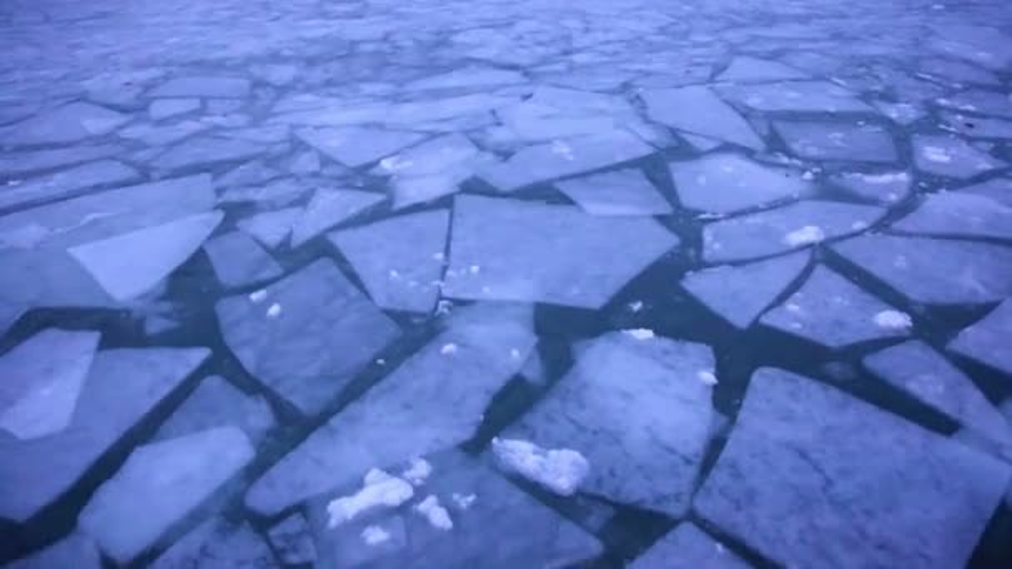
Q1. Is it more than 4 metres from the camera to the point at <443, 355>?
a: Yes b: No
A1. b: No

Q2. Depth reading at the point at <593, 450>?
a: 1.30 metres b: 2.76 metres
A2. b: 2.76 metres

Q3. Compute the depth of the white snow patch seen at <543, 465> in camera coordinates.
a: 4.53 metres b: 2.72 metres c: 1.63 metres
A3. b: 2.72 metres

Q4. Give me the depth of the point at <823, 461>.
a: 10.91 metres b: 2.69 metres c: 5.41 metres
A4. b: 2.69 metres

